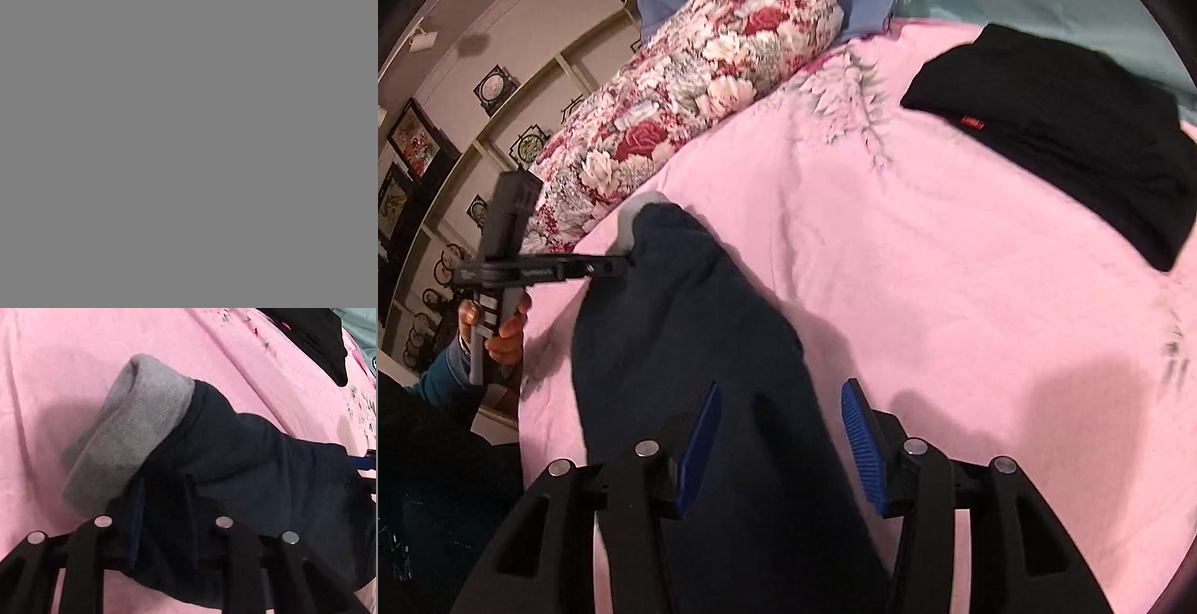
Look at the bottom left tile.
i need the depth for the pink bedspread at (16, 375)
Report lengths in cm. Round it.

12 centimetres

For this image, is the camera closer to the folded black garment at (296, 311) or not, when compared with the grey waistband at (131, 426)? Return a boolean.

false

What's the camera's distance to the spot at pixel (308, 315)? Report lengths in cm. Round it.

31 centimetres

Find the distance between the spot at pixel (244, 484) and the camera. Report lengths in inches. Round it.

6 inches

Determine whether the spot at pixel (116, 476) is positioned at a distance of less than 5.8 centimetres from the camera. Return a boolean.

false

